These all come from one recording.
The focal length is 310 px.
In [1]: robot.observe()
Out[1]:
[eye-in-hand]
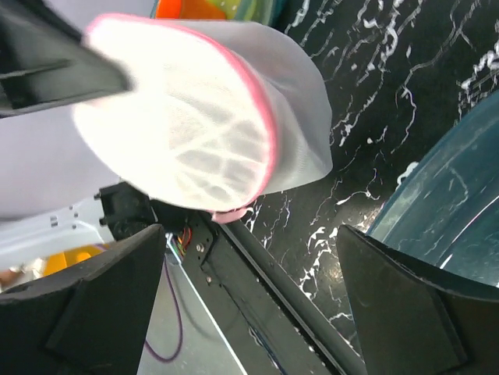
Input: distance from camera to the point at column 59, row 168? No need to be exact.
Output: I'd say 27 inches.
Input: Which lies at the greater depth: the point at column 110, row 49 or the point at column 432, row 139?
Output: I think the point at column 432, row 139.
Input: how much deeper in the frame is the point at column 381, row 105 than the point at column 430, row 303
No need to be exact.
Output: by 10 inches
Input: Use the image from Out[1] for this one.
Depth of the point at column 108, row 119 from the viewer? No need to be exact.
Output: I'd say 8 inches.
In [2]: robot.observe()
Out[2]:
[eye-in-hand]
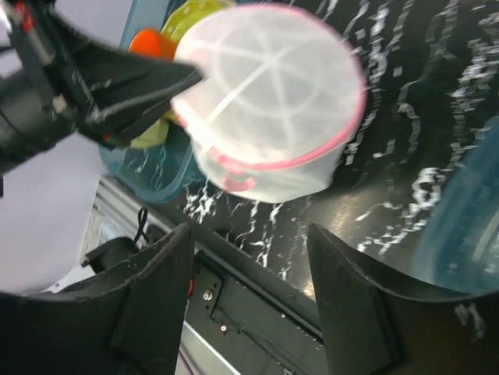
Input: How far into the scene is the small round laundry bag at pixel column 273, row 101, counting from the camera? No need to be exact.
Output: Estimated at 9 inches.
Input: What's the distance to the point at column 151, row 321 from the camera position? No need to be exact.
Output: Its depth is about 3 inches.
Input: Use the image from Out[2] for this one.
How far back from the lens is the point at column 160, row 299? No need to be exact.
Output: Maybe 4 inches.
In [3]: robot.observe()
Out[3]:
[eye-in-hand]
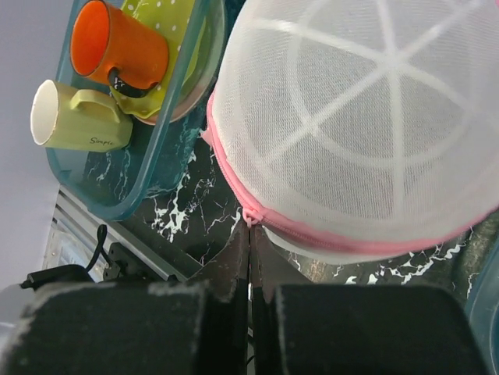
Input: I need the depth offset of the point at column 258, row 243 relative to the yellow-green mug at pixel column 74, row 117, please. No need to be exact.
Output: Depth difference is -10 inches.
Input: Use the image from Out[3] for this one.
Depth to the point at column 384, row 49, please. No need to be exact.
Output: Depth: 5 inches.
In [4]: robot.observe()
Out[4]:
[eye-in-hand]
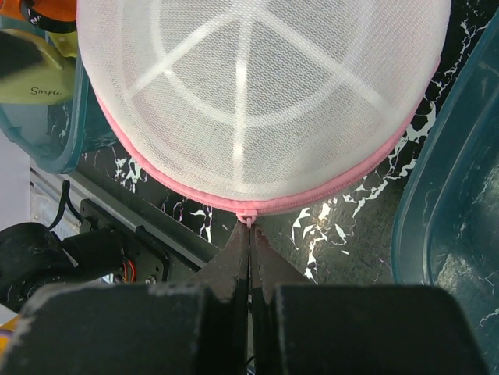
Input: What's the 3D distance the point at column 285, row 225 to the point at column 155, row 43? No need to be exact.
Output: I'd say 7 inches.
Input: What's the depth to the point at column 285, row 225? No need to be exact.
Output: It's 11 inches away.
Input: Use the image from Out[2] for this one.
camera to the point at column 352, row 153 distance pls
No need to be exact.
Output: I'd estimate 14 inches.
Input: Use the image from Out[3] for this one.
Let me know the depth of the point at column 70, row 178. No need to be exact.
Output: Its depth is about 17 inches.
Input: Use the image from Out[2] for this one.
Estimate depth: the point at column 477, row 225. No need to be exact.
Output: About 12 inches.
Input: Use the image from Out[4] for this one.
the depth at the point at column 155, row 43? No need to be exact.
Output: Its depth is about 5 inches.
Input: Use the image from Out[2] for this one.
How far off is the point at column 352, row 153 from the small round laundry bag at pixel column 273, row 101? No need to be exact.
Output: Close to 7 inches.
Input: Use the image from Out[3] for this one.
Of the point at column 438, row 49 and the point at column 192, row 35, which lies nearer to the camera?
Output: The point at column 438, row 49 is nearer.
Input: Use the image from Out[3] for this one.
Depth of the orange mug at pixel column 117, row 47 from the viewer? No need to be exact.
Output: I'd estimate 13 inches.
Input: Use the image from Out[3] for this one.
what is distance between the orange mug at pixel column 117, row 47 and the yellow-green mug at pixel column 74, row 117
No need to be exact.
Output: Straight line: 4 inches.
